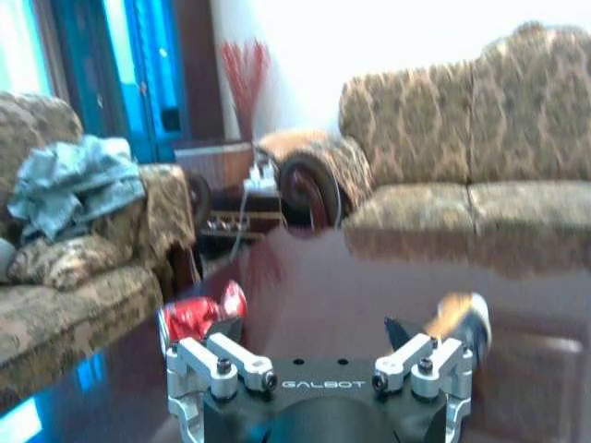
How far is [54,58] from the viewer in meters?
2.823

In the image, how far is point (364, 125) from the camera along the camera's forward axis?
1842 mm

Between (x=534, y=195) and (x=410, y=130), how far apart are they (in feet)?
2.227

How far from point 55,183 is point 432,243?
1.180 meters

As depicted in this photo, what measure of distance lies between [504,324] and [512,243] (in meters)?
0.337

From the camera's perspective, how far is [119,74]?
257.7cm

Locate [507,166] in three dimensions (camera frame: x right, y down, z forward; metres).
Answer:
(1.065, -0.237, 1.516)

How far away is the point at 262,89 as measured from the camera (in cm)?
244.8

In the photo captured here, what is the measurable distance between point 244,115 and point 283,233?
160.6 centimetres

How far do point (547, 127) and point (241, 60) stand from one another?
1.978 meters

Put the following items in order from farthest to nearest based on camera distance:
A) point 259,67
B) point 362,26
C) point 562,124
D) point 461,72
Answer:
1. point 259,67
2. point 362,26
3. point 461,72
4. point 562,124

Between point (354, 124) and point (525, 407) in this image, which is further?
point (354, 124)

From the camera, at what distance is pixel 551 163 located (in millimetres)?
1429

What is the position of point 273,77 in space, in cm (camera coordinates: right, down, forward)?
(-19.7, -90.6, 238.8)

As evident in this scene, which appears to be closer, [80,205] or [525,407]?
[525,407]

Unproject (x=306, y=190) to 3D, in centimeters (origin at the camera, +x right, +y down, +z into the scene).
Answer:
(3.6, -13.5, 142.9)

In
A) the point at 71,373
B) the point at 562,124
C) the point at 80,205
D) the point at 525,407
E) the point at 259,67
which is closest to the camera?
the point at 525,407

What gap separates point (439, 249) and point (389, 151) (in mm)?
1141

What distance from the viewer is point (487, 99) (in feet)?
5.142

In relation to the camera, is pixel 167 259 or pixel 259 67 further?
pixel 259 67

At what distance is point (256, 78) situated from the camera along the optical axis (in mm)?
2354

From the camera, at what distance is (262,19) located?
91.87 inches

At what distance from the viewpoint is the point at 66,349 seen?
29.48 inches
